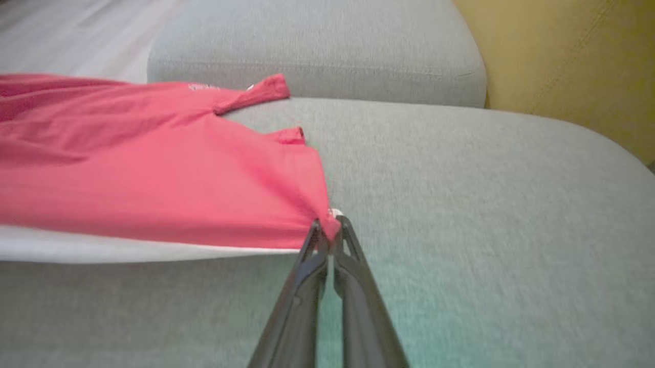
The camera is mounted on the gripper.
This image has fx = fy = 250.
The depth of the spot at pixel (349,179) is 189 mm.
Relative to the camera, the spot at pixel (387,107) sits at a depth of 262 mm.
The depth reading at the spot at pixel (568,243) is 168 mm.
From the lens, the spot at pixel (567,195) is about 195 mm away.
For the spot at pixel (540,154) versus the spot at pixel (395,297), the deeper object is the spot at pixel (540,154).
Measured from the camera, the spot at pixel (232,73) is 367 mm away.
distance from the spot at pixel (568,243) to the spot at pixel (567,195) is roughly 50 mm
